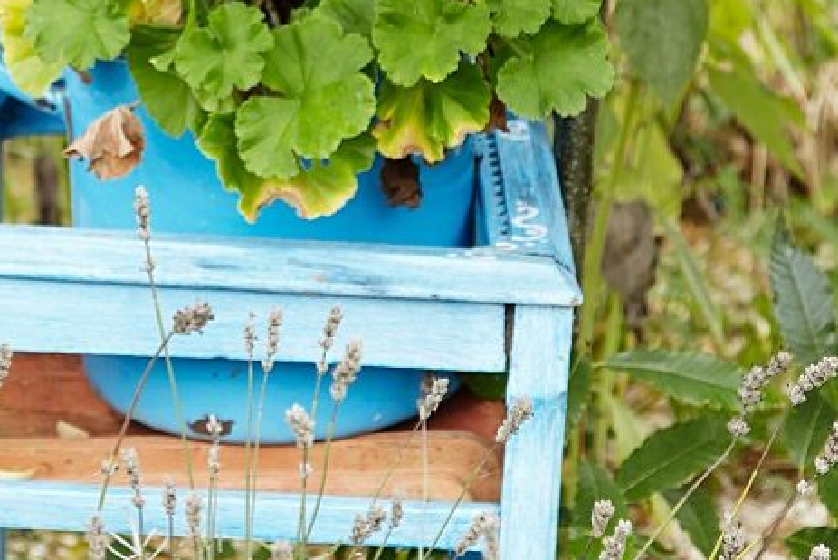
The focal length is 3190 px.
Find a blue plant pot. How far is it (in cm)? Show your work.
Location: (219, 214)
Endpoints: (71, 162), (455, 381)
Size in pixels = √((455 - 71)² + (381 - 162)²) = 442 px
True size ≈ 26.0 cm
Depth = focal length · true size / size in pixels = 3190 · 26.0 / 442 = 187.6 cm
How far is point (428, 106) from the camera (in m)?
1.81
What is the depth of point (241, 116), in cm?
178.0
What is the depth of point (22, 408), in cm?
193.7
